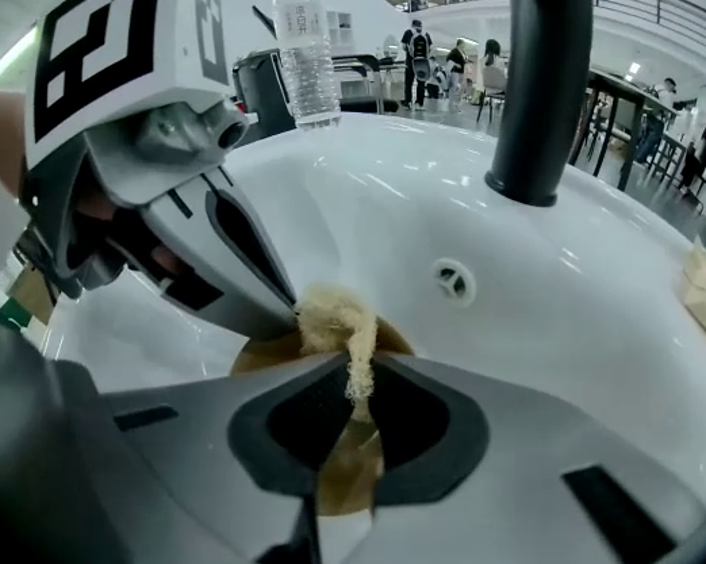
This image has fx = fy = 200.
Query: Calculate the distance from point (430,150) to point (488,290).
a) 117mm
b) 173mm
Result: a
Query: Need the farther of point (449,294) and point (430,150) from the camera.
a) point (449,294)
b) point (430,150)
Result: b
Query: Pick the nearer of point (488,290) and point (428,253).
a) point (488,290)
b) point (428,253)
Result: a
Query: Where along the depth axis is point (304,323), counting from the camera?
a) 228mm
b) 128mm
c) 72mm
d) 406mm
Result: b
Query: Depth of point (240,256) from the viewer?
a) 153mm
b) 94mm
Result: b
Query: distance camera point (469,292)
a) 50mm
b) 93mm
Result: b
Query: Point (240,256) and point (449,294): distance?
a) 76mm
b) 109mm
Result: b
